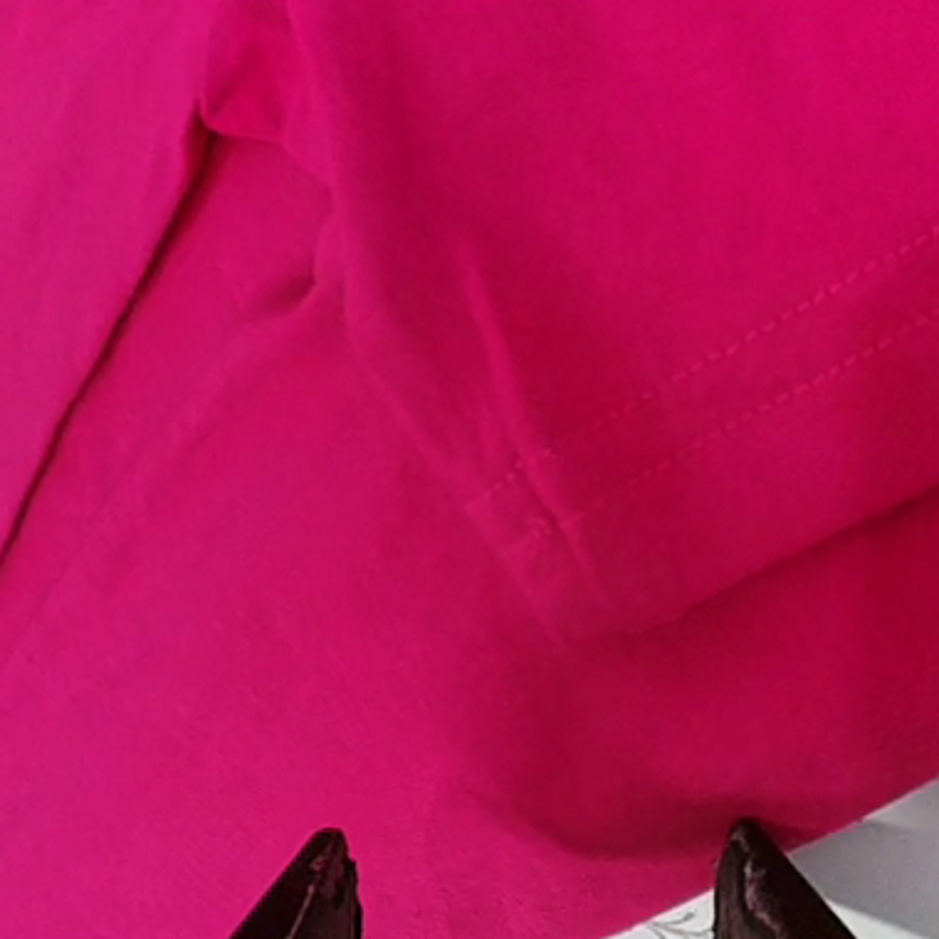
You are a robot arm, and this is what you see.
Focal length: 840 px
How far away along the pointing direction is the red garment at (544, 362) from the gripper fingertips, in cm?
2.0
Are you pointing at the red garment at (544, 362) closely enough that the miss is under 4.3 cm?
nope
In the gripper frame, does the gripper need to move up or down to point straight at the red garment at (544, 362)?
up
